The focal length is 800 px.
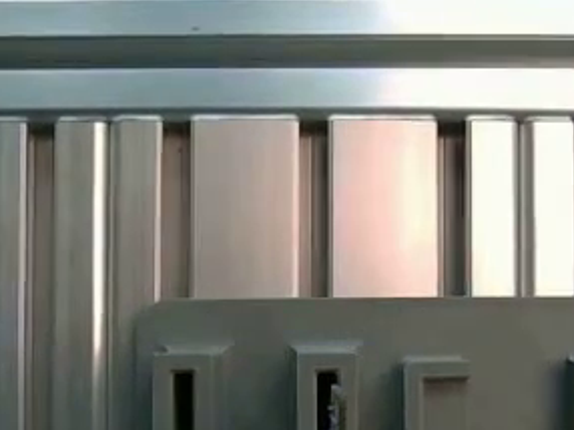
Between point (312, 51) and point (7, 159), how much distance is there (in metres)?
0.093

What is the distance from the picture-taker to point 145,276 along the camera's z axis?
227mm

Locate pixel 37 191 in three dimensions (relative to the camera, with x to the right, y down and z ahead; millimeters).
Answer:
(-72, -6, 233)

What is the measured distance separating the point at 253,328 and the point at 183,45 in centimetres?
8.4

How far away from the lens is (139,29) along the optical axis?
0.775 ft

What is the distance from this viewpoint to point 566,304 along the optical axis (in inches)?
8.63

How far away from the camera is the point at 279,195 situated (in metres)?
0.230

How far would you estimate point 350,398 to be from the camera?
205mm

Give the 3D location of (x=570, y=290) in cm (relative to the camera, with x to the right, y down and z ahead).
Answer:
(8.1, 2.2, 22.5)

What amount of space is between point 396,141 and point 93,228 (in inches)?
3.54

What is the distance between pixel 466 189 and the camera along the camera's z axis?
23.1 cm

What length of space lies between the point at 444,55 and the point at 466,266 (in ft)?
0.201

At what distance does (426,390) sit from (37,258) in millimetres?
116

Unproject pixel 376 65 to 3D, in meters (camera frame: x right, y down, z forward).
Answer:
(0.026, -0.042, 0.238)

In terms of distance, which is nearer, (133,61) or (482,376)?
(482,376)

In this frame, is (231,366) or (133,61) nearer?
(231,366)

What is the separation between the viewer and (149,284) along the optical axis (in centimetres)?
22.6

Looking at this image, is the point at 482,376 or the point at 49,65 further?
the point at 49,65

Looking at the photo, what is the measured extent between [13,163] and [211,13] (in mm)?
71

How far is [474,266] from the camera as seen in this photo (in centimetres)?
22.7

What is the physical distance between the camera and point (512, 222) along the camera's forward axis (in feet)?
0.752
